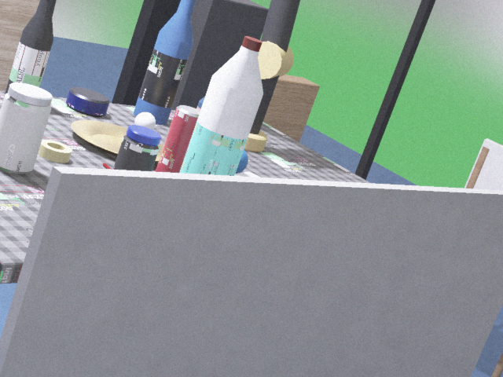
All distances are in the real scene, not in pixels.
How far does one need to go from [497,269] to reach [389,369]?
1.044ft

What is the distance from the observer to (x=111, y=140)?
205.1cm

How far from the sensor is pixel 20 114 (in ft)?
5.47

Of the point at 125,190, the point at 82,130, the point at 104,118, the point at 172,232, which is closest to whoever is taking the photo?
the point at 125,190

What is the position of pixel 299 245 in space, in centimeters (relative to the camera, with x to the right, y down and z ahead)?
(7.4, 8.8, 166.2)

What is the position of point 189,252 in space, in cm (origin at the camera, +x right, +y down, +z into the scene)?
(-8.5, 8.9, 149.3)

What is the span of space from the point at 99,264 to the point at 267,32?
1048mm

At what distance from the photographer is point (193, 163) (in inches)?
69.15

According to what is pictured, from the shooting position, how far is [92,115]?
218.5 cm

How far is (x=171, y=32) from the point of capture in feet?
7.39

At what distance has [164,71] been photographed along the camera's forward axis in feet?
7.44

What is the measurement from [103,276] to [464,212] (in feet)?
2.68

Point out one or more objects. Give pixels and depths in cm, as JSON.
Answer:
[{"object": "jar", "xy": [23, 126], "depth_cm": 167.3}, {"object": "bottle", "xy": [226, 115], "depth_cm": 172.4}]

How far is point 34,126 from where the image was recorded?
5.513 feet

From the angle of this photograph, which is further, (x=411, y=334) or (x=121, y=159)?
(x=411, y=334)

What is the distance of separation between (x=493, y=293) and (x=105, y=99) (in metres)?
0.88

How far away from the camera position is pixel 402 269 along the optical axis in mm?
1905

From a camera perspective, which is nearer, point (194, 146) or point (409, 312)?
point (194, 146)
